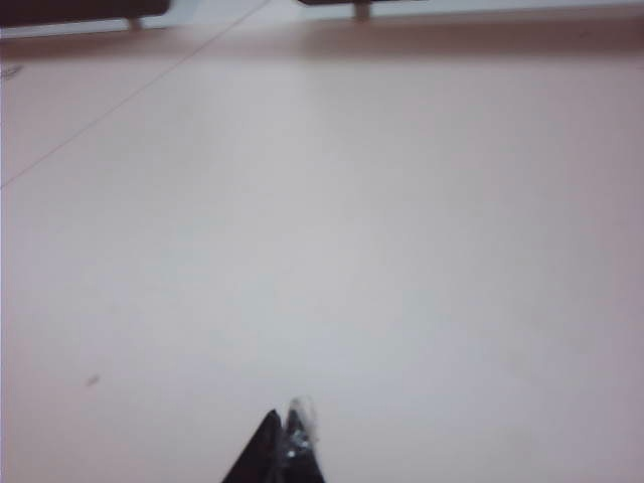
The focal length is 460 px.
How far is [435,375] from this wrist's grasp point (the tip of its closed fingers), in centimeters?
12.5

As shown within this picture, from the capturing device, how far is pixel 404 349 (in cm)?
21.7

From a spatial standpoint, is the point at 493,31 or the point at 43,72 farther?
the point at 43,72

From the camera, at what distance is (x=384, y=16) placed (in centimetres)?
58.1

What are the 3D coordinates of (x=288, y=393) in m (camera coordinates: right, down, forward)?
(-0.018, 0.071, 0.211)

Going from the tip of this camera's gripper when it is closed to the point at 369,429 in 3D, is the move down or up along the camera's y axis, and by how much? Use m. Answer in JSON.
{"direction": "down", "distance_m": 0.042}

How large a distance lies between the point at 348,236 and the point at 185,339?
11.2 centimetres

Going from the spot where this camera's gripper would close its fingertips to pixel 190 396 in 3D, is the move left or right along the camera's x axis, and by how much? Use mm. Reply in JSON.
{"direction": "left", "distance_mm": 56}

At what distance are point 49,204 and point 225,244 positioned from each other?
0.600ft

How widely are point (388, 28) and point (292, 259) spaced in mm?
387

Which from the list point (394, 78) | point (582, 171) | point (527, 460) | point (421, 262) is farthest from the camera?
point (394, 78)

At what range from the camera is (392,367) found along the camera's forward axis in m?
0.21

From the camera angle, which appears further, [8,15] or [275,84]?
[8,15]

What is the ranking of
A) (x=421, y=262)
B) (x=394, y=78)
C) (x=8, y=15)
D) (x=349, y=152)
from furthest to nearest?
(x=8, y=15) → (x=394, y=78) → (x=349, y=152) → (x=421, y=262)

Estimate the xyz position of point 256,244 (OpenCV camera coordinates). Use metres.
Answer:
(-0.046, 0.003, 0.294)

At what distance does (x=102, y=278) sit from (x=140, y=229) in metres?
0.05

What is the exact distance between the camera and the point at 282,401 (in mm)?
208

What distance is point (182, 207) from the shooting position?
34.0 centimetres

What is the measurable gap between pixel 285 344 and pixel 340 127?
8.63 inches

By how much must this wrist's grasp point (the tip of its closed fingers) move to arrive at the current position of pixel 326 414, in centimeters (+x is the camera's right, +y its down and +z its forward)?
(0.8, 3.9, 10.4)

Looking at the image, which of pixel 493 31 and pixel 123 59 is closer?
pixel 493 31

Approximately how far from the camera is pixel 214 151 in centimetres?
39.6

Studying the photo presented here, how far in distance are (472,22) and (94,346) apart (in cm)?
49.1

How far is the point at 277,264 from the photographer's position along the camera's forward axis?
277 mm

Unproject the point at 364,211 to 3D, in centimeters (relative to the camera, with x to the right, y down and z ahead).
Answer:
(2.4, -1.9, 30.0)

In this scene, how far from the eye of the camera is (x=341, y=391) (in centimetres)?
20.6

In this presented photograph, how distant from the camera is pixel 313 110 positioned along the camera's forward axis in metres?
0.42
